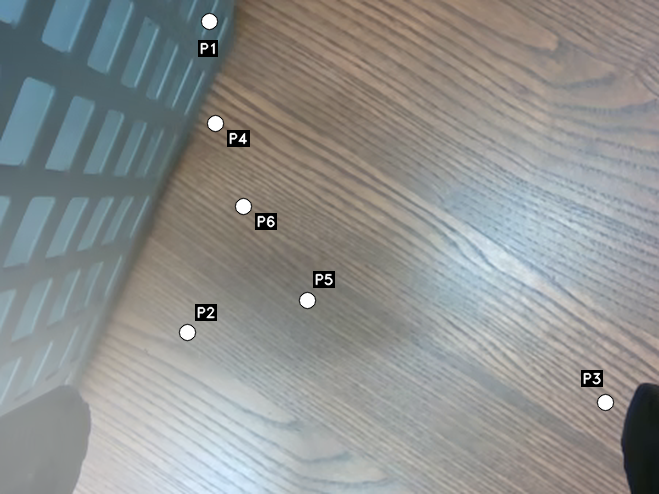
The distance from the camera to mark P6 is thirty centimetres.
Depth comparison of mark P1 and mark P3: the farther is mark P3.
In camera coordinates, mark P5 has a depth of thirty centimetres.
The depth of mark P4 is thirty centimetres.
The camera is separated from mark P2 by thirty-one centimetres.
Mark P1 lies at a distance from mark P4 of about eight centimetres.
